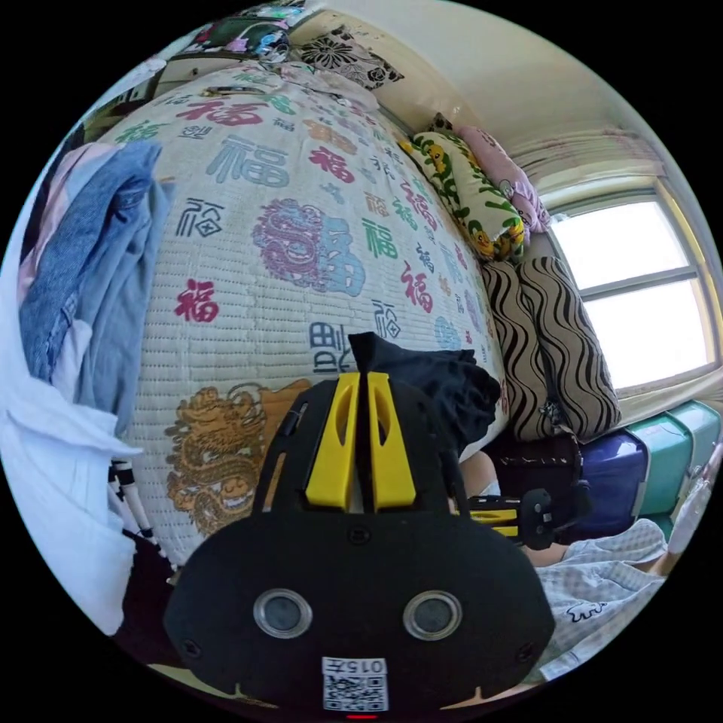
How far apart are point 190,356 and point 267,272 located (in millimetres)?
144

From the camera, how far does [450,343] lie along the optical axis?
0.556 metres

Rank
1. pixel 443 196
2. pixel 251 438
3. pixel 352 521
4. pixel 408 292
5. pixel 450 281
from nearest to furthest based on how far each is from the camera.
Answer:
1. pixel 352 521
2. pixel 251 438
3. pixel 408 292
4. pixel 450 281
5. pixel 443 196

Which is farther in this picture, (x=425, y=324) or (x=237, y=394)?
(x=425, y=324)

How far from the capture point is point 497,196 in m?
0.796

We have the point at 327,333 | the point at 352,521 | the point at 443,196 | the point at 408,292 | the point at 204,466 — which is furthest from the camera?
the point at 443,196

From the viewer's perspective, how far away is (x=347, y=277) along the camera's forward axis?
337mm

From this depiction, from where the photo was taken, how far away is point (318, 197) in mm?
322

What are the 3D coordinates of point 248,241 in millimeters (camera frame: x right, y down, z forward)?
(-155, -169, 229)

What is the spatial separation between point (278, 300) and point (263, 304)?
22mm

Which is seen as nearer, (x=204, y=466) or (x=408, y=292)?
(x=204, y=466)

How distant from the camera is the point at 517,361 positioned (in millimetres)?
1018

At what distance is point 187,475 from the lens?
0.150 m

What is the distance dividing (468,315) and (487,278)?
26.12 inches

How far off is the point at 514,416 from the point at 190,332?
135.6 centimetres

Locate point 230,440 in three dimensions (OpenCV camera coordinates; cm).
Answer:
(-14.2, 7.8, 19.1)

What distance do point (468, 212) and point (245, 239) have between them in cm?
123.3

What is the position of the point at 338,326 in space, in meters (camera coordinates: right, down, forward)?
(-0.037, -0.060, 0.309)

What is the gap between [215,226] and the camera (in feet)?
0.647

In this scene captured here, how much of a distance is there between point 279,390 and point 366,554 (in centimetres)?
22.3

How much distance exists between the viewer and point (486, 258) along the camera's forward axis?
113.4cm

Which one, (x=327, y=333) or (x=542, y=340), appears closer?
(x=327, y=333)

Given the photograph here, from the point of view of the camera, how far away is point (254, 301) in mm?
232
